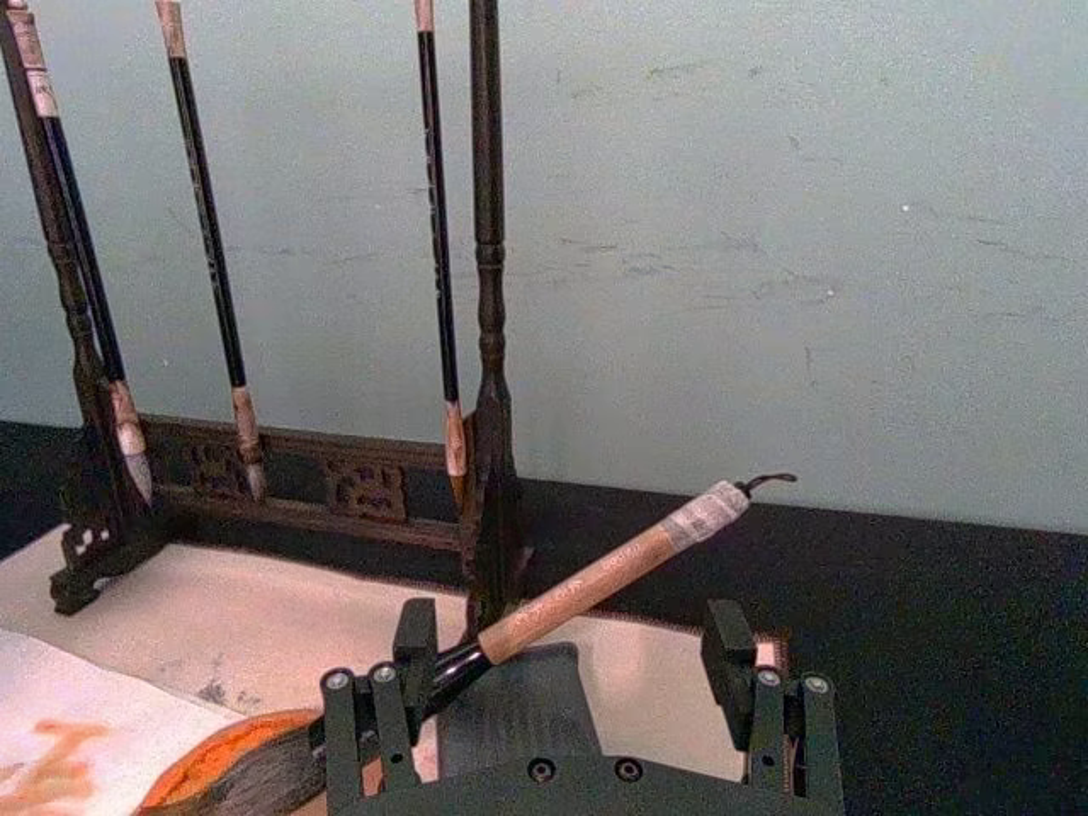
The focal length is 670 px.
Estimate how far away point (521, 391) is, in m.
0.517
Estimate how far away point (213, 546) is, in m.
0.449
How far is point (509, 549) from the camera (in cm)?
35.6
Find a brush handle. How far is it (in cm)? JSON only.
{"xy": [723, 502], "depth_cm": 24.7}
